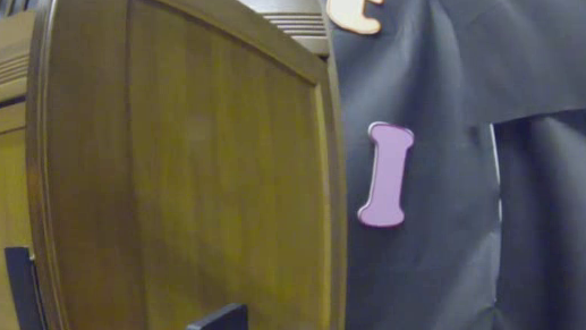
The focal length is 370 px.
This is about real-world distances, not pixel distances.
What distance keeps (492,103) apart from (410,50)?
32.2 cm

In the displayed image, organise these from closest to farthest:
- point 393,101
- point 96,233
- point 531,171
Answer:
1. point 96,233
2. point 531,171
3. point 393,101

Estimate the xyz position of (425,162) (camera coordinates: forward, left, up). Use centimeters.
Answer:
(98.2, -37.0, 2.6)

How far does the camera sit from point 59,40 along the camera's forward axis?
0.099 m

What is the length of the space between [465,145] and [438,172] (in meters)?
0.142

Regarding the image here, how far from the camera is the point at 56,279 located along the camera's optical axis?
0.287 ft

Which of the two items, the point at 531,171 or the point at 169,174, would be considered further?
the point at 531,171

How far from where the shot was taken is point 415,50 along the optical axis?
42.14 inches

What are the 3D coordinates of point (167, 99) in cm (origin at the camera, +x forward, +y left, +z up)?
(14.4, 5.0, 3.3)

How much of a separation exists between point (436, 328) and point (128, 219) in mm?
1026

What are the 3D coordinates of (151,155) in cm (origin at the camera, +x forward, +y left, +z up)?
(13.3, 5.3, 0.6)

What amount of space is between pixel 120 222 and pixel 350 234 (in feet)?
2.815

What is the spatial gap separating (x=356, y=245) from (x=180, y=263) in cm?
83.7

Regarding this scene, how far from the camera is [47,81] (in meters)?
0.095

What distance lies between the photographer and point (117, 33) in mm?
124

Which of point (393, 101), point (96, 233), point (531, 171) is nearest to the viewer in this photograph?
point (96, 233)

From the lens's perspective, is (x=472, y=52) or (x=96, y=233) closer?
(x=96, y=233)

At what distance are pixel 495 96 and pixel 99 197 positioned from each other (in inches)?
39.02

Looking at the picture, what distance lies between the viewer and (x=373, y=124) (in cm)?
98.0

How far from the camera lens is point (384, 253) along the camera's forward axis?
92.7 cm

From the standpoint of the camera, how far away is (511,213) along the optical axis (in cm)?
83.6

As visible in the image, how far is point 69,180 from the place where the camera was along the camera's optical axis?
0.099 meters

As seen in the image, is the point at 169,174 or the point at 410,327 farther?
the point at 410,327
